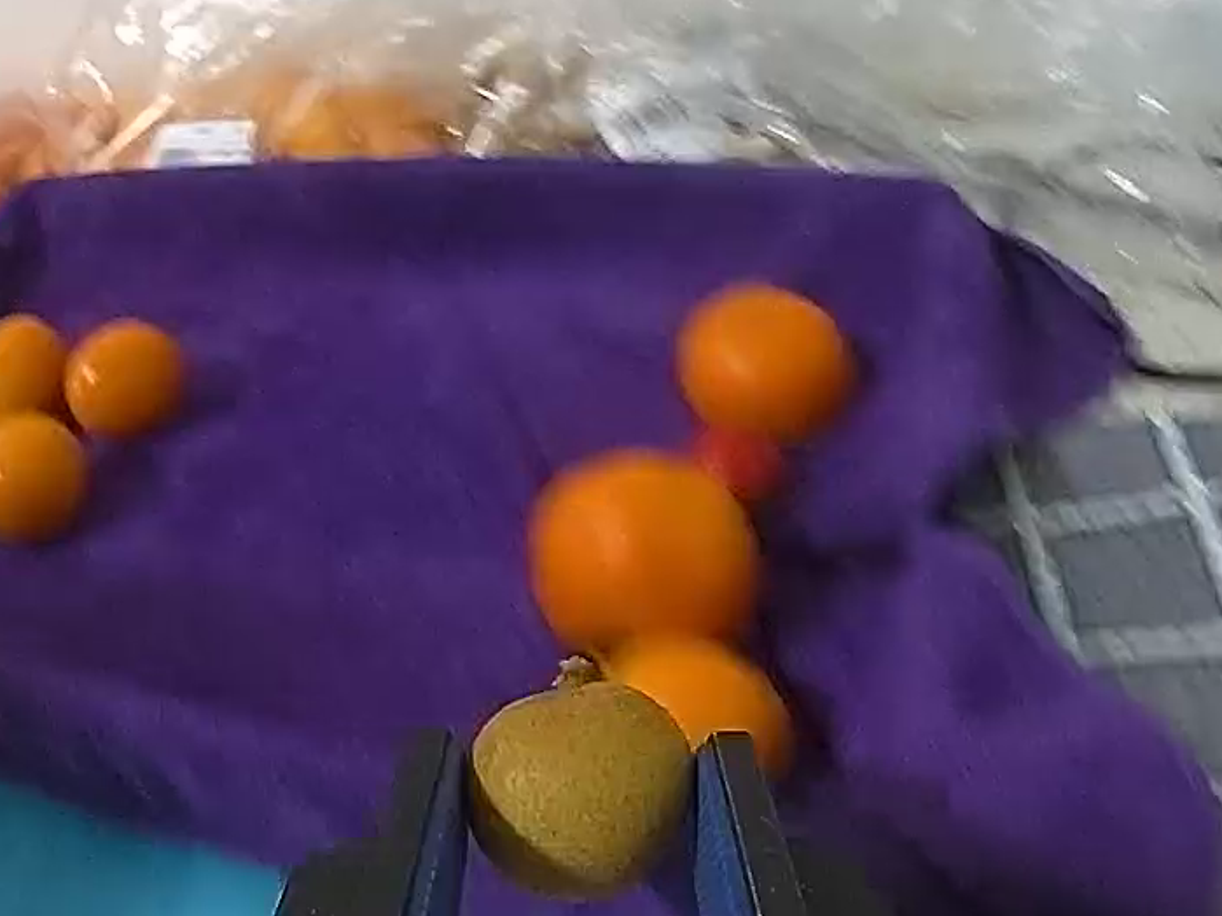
From this photo, how wide is the larger orange at [640, 541]?
A: 2.5 centimetres
B: 4.0 centimetres
Answer:
B
In terms of distance to the camera, which is greater: the purple towel or the larger orange at [640, 541]?
A: the purple towel
B: the larger orange
Answer:
A
